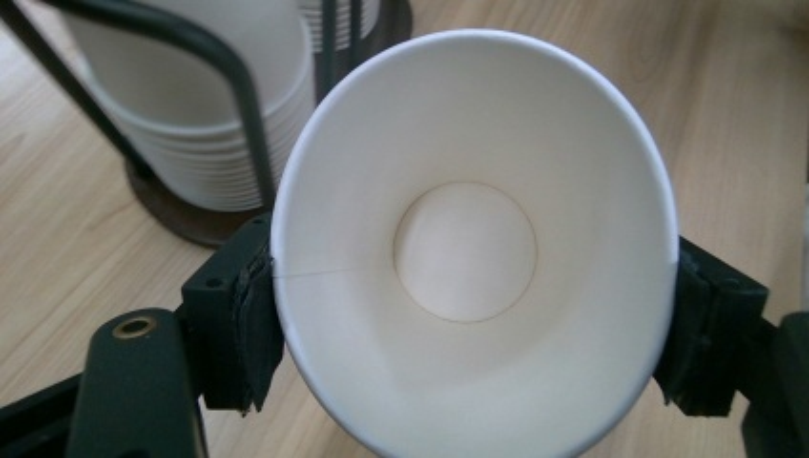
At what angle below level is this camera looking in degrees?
67 deg
